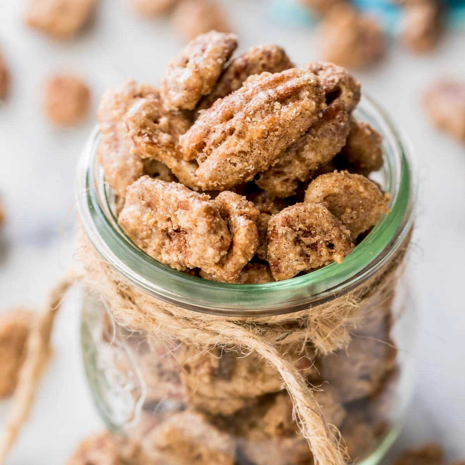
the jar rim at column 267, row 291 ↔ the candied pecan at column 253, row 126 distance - 3.5 centimeters.
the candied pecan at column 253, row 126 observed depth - 20.5 centimeters.
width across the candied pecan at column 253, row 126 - 1.7 centimeters.
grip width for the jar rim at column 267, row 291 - 6.8 centimeters.
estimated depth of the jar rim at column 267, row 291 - 20.3 centimeters.
